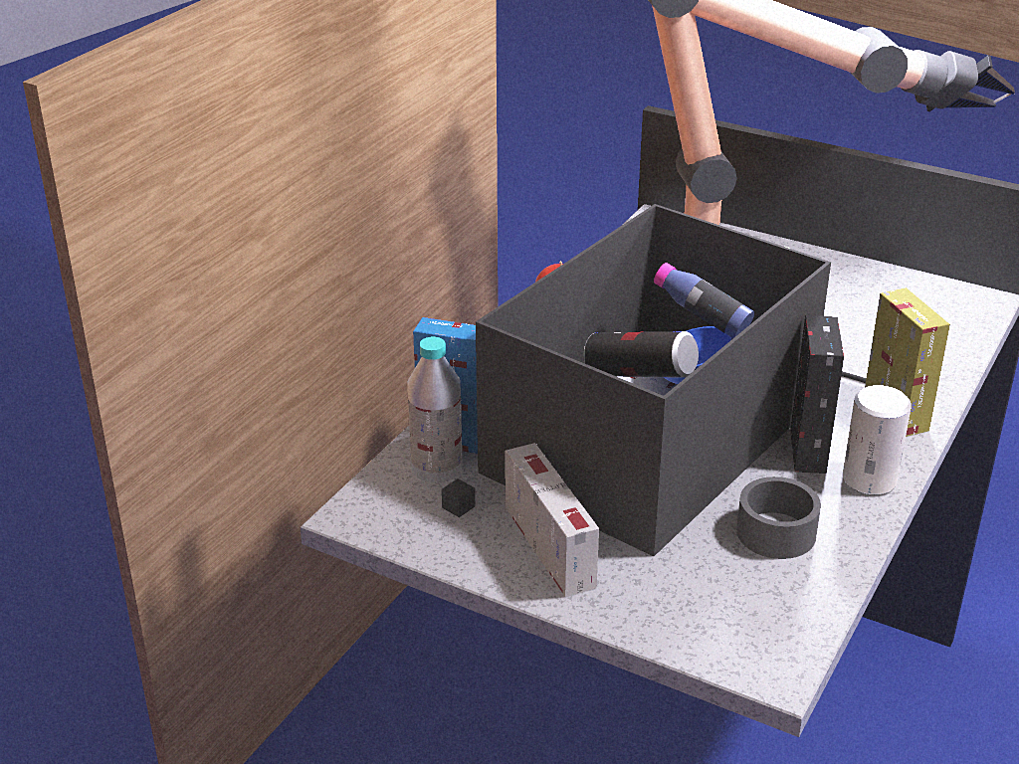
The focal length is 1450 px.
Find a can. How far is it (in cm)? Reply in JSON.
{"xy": [642, 353], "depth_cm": 168.0}
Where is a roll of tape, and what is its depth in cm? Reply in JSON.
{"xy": [778, 532], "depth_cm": 164.6}
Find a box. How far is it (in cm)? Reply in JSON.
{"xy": [909, 353], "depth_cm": 181.2}
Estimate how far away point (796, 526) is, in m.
1.64
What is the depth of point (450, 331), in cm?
175.8
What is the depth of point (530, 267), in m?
3.69
